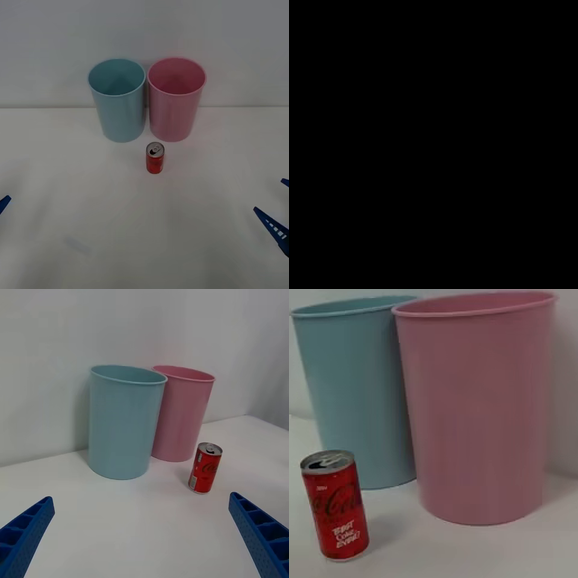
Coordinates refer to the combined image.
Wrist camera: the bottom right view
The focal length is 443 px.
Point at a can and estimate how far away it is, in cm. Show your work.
Location: (334, 505)
Edges: (325, 452), (345, 559)
Apparent size = sqrt((345 - 325)**2 + (559 - 452)**2) = 109 px
Actual size ~ 10.9 cm
Depth = focal length * actual size / apparent size = 443 * 10.9 / 109 = 44.3 cm
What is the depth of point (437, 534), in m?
0.475
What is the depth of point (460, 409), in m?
0.425
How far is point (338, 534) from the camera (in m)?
0.429
